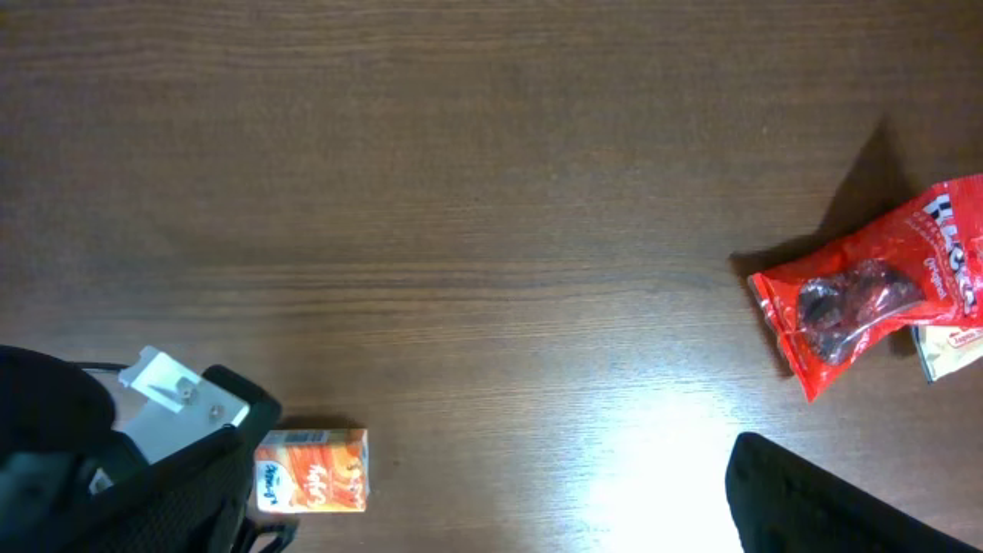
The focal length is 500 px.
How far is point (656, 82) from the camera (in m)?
0.352
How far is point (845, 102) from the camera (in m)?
0.365
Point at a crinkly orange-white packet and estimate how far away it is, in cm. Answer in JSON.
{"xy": [312, 461], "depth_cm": 33.9}
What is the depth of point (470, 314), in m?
0.363
